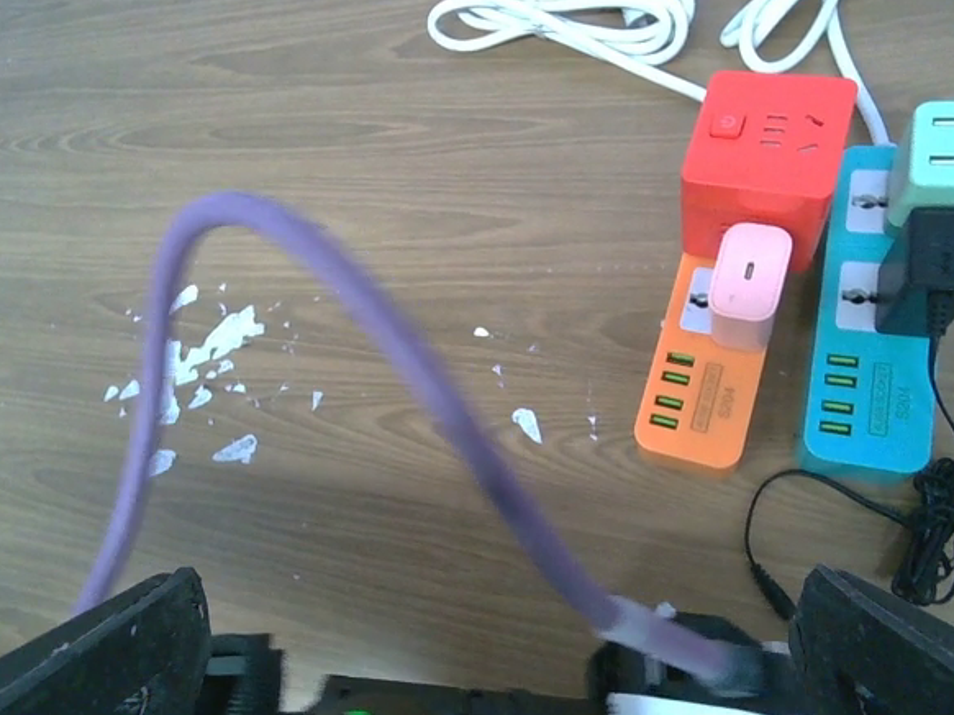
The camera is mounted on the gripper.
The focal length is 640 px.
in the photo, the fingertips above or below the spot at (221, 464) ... below
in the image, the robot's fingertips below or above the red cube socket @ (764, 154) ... below
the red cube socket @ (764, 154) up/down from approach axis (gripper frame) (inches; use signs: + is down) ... -1.7
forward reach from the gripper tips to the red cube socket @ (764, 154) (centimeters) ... 20.0
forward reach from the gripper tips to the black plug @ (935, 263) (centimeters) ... 16.1
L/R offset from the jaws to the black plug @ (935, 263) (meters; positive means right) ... 0.162
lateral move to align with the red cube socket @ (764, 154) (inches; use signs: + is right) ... 4.2
